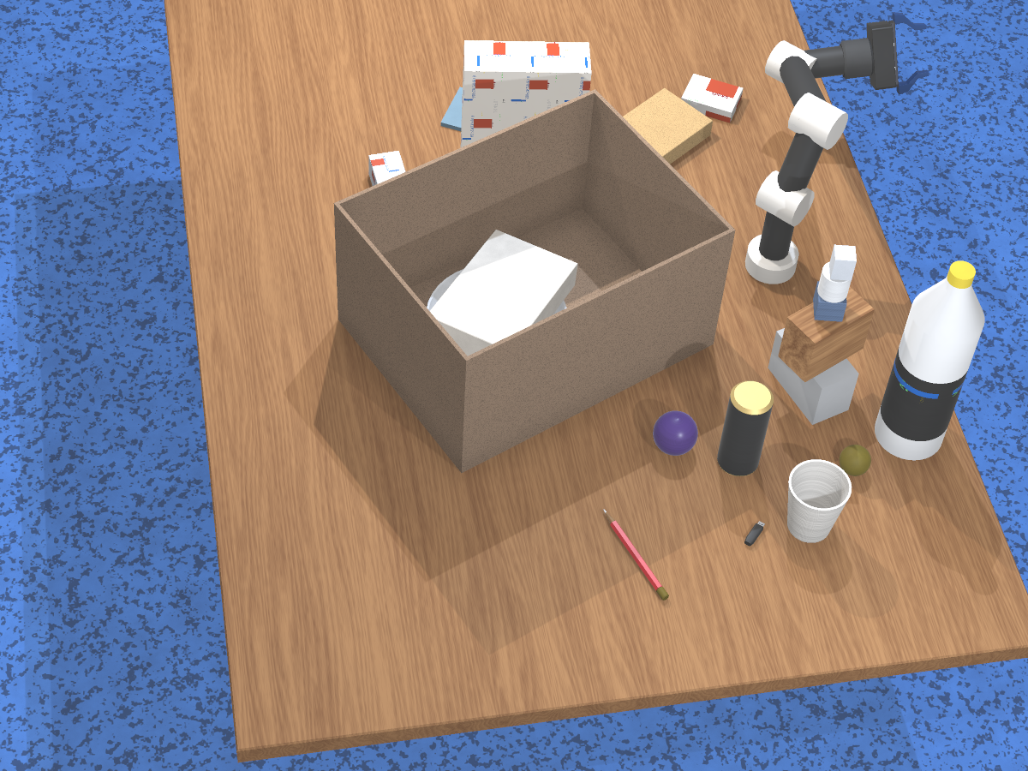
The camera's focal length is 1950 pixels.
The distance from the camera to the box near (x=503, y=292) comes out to 2.52 metres.
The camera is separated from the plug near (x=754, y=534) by 2.40 metres.
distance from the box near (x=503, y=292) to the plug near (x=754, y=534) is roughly 0.45 metres
